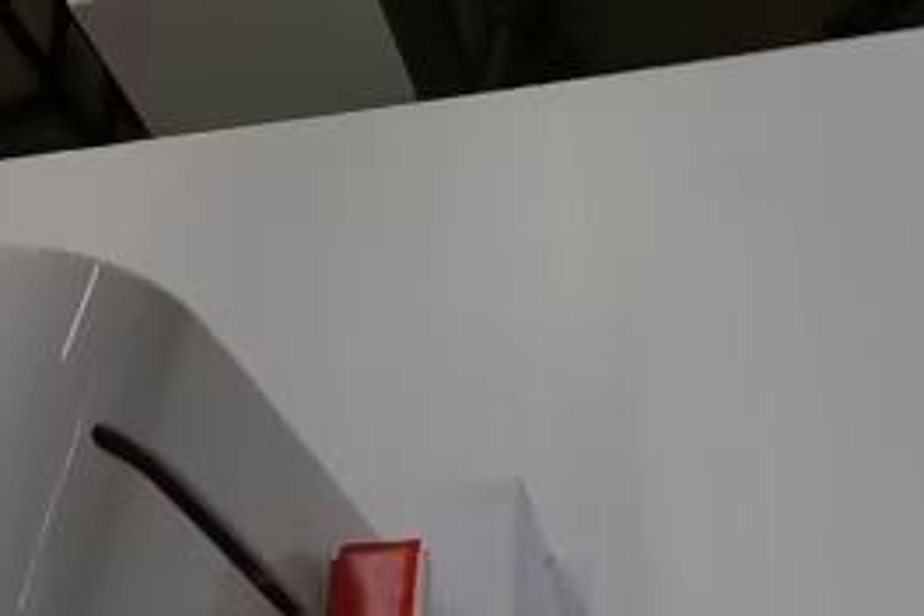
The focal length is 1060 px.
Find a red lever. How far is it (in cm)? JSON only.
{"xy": [376, 579], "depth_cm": 24.1}
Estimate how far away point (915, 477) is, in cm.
37.3
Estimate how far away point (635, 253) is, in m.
0.466
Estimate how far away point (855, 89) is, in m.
0.504
